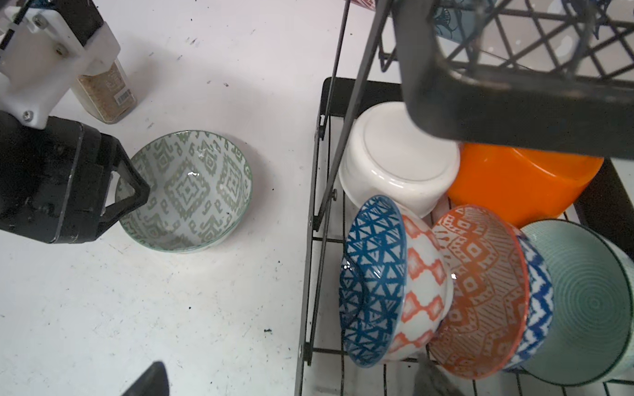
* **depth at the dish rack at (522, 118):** 0.077 m
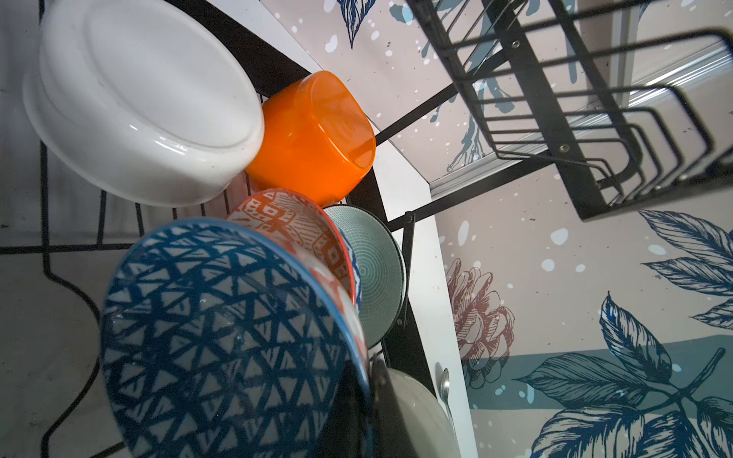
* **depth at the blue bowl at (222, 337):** 0.134 m
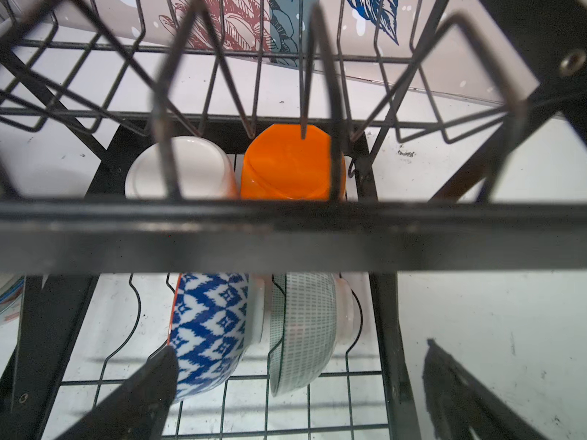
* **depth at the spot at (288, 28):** 0.438 m
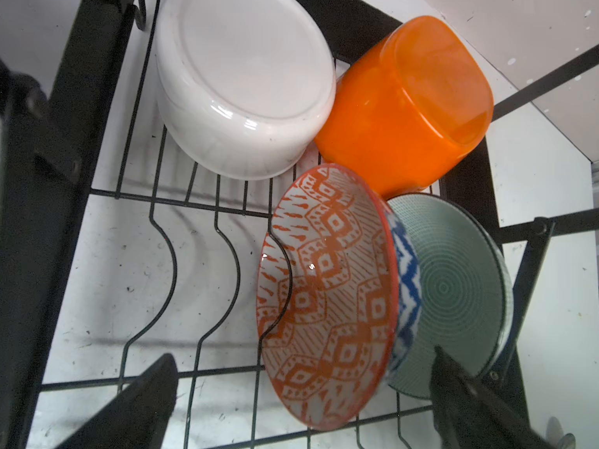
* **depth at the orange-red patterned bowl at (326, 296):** 0.157 m
